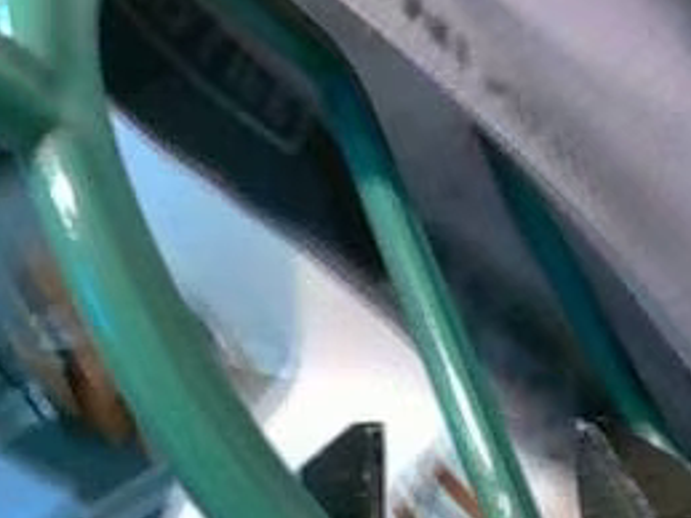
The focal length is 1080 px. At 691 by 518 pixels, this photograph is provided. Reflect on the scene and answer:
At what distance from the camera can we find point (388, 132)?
14.8 centimetres

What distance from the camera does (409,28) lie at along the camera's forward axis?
135 millimetres

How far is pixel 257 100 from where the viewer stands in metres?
0.146

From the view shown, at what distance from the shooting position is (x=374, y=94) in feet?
0.489

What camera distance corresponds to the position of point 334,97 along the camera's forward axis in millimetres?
137

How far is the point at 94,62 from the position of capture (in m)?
0.085

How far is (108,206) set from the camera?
0.078 metres

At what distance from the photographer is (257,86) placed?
5.68 inches
